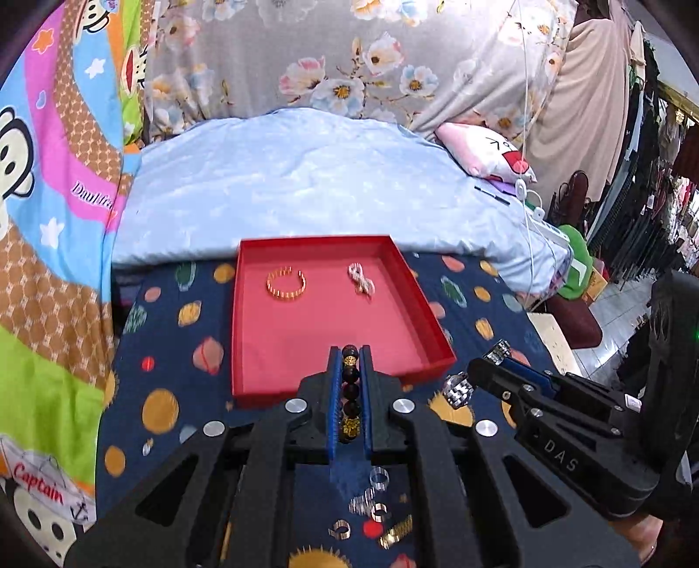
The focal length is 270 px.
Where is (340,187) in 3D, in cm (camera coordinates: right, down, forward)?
(-2.1, -21.6, 57.7)

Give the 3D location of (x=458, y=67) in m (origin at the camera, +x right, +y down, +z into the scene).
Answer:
(0.458, -0.912, 0.787)

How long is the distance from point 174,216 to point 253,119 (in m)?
0.700

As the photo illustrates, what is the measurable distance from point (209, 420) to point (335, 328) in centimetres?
19.7

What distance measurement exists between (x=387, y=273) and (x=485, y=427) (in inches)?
15.23

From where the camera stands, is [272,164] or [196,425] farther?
[272,164]

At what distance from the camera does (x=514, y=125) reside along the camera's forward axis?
0.945 m

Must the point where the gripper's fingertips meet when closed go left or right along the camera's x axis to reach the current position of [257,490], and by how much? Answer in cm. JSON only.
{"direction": "left", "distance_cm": 1.9}

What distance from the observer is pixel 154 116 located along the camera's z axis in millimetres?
688

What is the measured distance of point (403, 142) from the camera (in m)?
0.968

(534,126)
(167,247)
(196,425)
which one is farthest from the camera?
(534,126)

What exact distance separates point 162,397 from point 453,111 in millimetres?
1318

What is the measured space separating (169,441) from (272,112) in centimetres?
112.2

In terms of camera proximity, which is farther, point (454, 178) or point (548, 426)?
point (454, 178)

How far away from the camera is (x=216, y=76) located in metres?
0.697

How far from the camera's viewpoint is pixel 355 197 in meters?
0.553

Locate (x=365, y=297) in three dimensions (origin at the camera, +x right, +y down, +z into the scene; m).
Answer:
(0.024, 0.019, 0.397)

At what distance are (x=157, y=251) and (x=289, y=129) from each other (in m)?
0.721

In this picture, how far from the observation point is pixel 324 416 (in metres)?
0.074

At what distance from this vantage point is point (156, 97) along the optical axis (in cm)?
63.4

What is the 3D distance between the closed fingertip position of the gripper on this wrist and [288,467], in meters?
0.080

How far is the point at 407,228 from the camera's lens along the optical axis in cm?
50.0

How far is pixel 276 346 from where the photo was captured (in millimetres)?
315

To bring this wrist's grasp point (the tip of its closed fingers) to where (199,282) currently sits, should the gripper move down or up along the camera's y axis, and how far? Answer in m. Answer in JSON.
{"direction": "up", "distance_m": 0.037}

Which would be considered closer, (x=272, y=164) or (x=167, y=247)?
(x=167, y=247)

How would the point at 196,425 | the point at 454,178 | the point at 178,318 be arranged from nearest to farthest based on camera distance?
the point at 196,425, the point at 178,318, the point at 454,178

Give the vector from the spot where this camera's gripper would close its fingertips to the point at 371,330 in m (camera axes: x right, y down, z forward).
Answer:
(0.029, 0.026, 0.225)
